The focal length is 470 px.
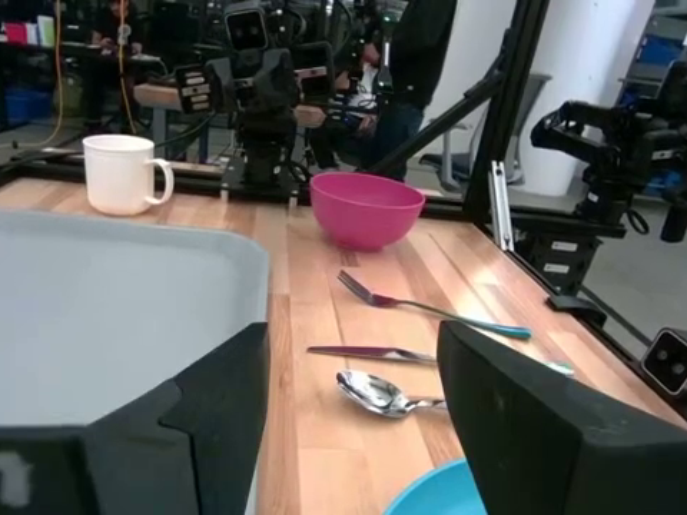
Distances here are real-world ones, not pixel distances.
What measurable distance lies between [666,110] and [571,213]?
217mm

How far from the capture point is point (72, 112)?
417.6cm

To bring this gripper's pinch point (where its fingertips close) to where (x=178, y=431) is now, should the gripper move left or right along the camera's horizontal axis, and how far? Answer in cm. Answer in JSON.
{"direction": "left", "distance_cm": 2.5}

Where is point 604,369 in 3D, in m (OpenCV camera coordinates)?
(0.242, 0.104, 0.441)

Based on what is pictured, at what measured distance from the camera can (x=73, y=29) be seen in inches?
151.16

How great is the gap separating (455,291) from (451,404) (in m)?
0.461

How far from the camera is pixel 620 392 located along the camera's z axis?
0.410m

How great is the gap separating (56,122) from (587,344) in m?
5.062

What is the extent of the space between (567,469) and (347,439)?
26.0cm

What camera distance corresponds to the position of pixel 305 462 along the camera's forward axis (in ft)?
0.927

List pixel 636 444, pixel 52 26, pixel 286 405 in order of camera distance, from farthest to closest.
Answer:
pixel 52 26, pixel 286 405, pixel 636 444

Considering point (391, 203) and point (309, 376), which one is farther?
point (391, 203)

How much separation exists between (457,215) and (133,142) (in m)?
0.520

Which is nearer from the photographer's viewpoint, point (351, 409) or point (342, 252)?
point (351, 409)

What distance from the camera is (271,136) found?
70.4cm

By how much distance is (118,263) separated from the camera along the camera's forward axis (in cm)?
46.6

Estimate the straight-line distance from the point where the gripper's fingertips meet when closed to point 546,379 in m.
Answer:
0.044

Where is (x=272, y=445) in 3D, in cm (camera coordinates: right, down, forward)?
(-4.5, 11.9, 29.0)

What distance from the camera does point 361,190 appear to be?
2.188 ft

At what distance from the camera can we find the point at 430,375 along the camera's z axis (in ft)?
1.270

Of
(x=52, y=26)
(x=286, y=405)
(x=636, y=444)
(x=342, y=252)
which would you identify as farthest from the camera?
(x=52, y=26)

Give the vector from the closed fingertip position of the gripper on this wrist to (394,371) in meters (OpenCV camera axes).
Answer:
(0.038, 0.074, 0.275)

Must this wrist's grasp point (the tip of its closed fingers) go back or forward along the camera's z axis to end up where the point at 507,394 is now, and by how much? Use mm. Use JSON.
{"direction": "back", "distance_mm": 33}

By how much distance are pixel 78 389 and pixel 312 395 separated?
161mm

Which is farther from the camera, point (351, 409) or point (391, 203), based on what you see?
point (391, 203)

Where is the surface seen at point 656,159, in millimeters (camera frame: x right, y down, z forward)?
(482, -151, 740)

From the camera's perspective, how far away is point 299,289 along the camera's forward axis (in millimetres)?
488
